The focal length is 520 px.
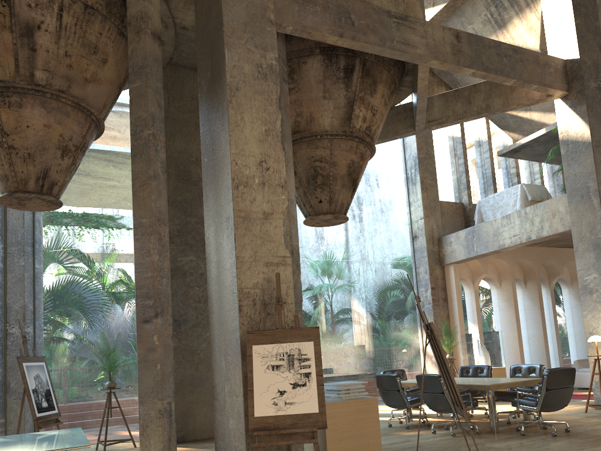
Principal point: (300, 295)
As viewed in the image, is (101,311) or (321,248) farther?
(321,248)

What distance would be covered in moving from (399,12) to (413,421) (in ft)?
22.1

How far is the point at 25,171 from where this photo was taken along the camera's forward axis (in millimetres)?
6847

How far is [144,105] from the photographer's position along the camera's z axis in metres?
6.55

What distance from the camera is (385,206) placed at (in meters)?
57.1

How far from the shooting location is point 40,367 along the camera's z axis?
7.70 meters

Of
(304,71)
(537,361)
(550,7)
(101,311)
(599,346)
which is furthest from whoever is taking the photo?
(101,311)

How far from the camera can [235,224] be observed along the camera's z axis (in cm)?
528

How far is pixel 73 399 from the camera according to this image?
3749 centimetres

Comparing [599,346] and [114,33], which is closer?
[114,33]

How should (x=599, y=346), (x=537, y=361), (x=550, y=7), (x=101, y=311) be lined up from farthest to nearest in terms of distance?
(x=101, y=311)
(x=537, y=361)
(x=550, y=7)
(x=599, y=346)

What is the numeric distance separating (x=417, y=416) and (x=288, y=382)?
4710mm

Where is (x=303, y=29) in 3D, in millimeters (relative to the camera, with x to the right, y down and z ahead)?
(44, -3635, 7047)

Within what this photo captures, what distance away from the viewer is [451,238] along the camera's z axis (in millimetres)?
12783

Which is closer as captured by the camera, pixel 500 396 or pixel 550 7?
pixel 500 396

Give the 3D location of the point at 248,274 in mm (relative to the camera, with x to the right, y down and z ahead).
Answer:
(-530, -212, 5266)

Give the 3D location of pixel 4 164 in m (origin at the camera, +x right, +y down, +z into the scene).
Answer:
(-3.90, -1.73, 6.79)

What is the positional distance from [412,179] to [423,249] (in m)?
1.90

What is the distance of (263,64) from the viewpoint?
18.6ft

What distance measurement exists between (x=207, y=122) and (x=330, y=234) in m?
48.6

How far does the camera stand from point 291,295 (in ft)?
17.8

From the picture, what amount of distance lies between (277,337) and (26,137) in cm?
455

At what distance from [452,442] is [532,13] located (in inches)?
388
